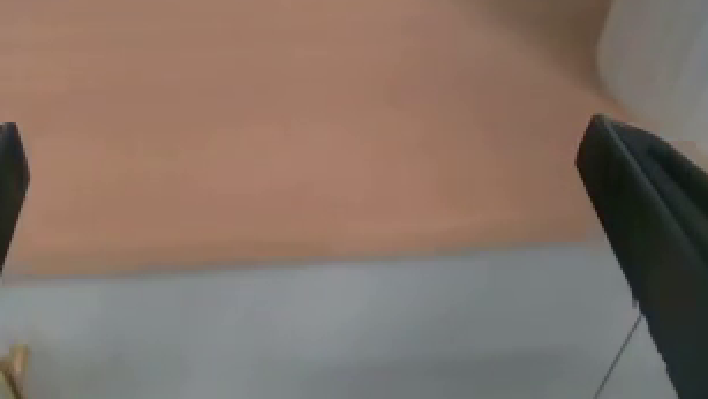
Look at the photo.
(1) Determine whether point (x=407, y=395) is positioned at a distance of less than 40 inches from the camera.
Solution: yes
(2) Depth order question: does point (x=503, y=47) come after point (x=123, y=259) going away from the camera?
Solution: yes
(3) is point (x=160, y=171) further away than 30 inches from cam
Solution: no
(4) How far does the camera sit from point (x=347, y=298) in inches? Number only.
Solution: 15.8
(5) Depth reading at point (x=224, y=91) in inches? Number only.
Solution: 16.6
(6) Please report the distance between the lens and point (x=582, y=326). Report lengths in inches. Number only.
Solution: 18.3
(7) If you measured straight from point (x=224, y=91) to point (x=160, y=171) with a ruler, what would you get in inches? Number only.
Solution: 2.9
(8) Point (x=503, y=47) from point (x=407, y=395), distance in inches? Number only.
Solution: 9.1
